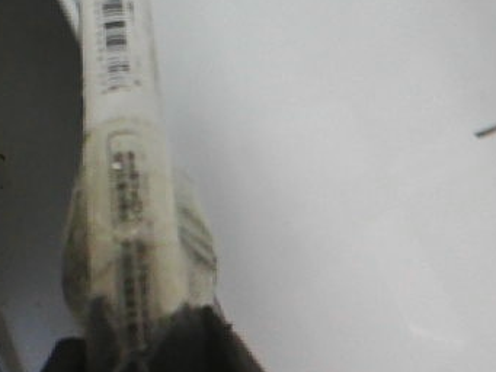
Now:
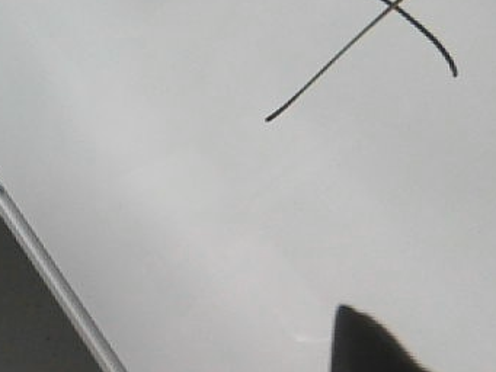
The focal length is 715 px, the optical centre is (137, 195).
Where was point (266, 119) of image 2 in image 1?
[476, 134]
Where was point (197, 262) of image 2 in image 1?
[349, 270]
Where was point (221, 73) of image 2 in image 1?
[427, 65]
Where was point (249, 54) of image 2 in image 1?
[469, 49]
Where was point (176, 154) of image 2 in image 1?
[349, 147]
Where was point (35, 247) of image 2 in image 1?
hidden
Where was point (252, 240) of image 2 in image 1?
[423, 263]
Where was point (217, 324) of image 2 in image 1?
[359, 342]
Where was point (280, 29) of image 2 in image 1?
out of view
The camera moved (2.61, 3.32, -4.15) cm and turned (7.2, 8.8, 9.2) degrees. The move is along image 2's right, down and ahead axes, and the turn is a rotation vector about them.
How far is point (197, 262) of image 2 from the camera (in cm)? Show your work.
Match in image 1: (349, 270)
Lens distortion: small
With the camera's turn undone = (349, 270) rotated by (-7.2, -8.8, -9.2) degrees = (253, 332)
Parallax in y = 332 - 262 = 70 px
Pixels from centre = 332 - 195 = 137 px
Depth = (focal length * move down - pixels from centre * move ahead) / parallax = (715 * 3.32 - 137 * (-4.15)) / 70 = (2373.8 - (-568.55)) / 70 = 2942.35 / 70 = 42.0 cm
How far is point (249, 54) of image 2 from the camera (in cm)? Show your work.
Match in image 1: (469, 49)
Lens distortion: small
With the camera's turn undone = (469, 49) rotated by (-7.2, -8.8, -9.2) degrees = (320, 107)
Parallax in x = 320 - 249 = 71 px
Pixels from centre = 320 - 137 = 183 px
Depth = (focal length * move right - pixels from centre * move ahead) / parallax = (715 * 2.61 - 183 * (-4.15)) / 71 = (1866.15 - (-759.45)) / 71 = 2625.6 / 71 = 37.0 cm
